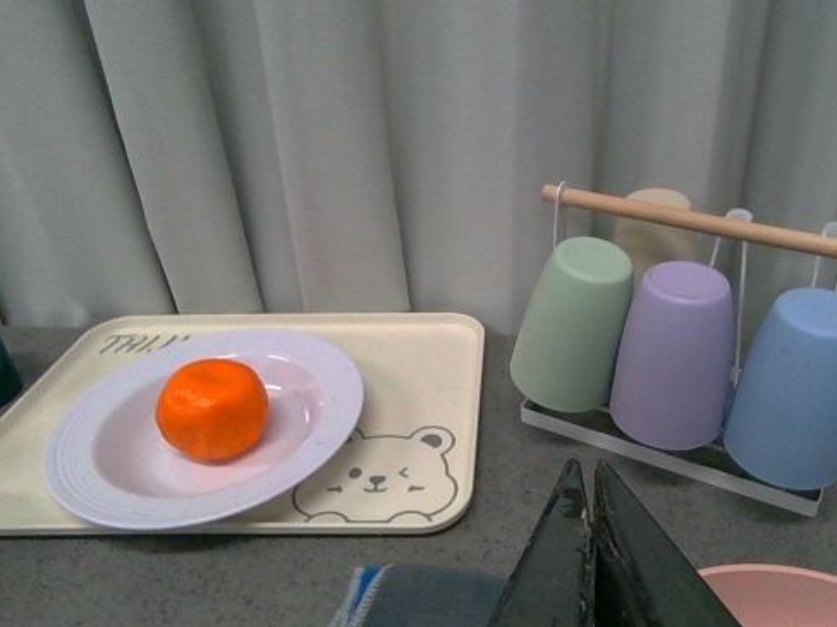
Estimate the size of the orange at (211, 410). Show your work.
Real span ~ 7.5 cm
Edge pixels: (211, 359), (211, 461)
Span in the image = 461 - 359 = 102 px
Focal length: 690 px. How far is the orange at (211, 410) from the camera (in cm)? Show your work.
Depth = focal length * real span / span in the image = 690 * 7.5 / 102 = 50.7 cm
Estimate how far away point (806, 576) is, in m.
0.303
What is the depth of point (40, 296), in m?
0.687
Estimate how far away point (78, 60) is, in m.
0.544
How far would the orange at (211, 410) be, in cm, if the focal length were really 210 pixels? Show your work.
Depth = focal length * real span / span in the image = 210 * 7.5 / 102 = 15.4 cm
